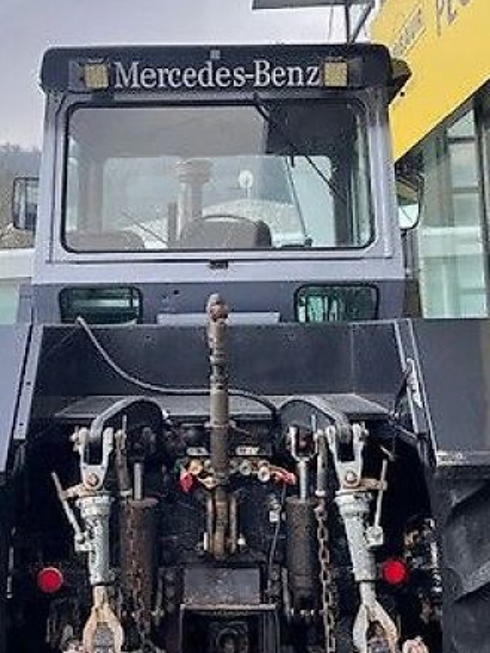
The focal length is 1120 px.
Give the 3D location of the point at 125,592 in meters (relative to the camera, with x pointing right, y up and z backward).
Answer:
(-0.34, -0.76, -3.22)

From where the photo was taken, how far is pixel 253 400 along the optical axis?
11.6 ft

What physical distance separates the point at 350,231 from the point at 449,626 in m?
2.09

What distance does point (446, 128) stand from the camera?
857cm

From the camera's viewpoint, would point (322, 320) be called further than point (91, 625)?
Yes

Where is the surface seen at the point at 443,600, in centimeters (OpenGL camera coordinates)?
(55, -75, -313)

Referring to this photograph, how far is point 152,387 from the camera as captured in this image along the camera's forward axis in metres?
3.78

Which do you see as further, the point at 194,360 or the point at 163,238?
the point at 163,238

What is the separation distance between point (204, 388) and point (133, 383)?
0.24 metres

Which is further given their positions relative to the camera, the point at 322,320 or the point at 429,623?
the point at 322,320

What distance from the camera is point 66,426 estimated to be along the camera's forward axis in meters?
3.42

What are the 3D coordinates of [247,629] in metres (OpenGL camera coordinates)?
(0.01, -0.88, -3.28)

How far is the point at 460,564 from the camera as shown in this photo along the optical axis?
121 inches

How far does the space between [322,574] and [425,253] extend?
22.6 feet

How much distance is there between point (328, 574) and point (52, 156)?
7.38 ft

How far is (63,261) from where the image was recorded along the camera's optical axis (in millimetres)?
4607

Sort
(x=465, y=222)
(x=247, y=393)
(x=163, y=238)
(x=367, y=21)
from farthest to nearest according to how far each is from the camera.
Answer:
(x=367, y=21) → (x=465, y=222) → (x=163, y=238) → (x=247, y=393)

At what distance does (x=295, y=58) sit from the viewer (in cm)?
470

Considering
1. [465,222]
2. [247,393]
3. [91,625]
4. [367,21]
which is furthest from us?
[367,21]

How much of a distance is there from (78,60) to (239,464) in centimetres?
210

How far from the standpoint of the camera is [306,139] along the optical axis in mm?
4803

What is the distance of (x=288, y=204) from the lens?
4.79 meters

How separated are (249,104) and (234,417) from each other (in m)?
1.80
